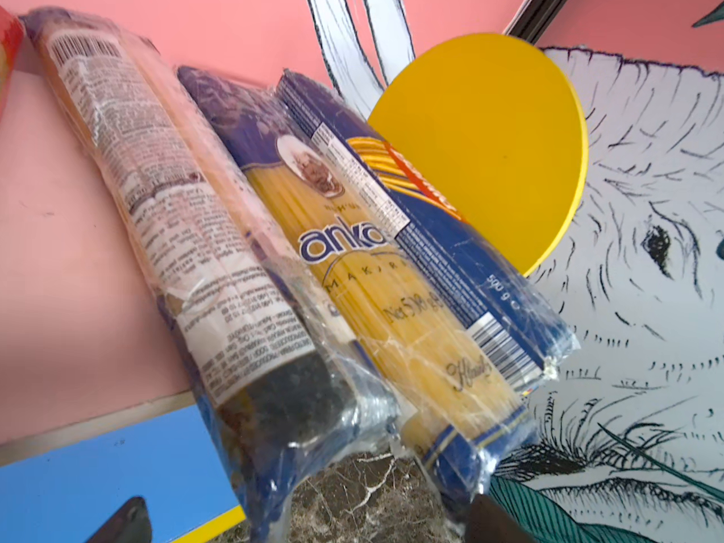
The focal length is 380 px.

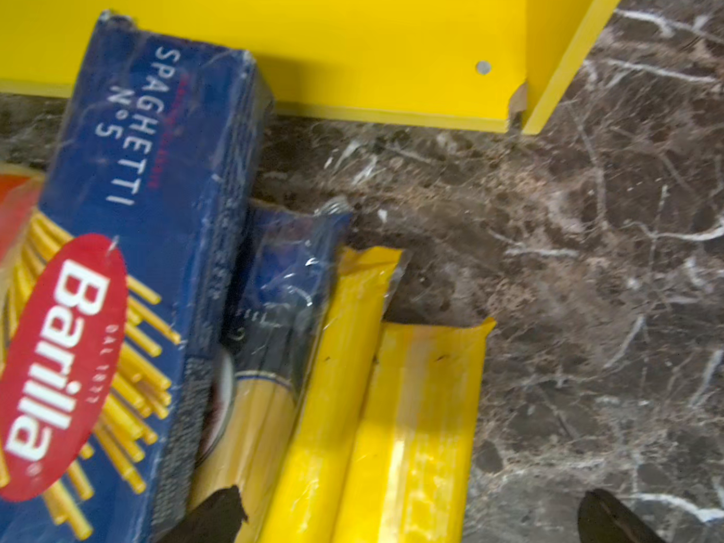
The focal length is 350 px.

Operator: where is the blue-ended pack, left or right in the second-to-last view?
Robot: right
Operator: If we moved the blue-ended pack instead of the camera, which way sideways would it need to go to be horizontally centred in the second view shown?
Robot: right
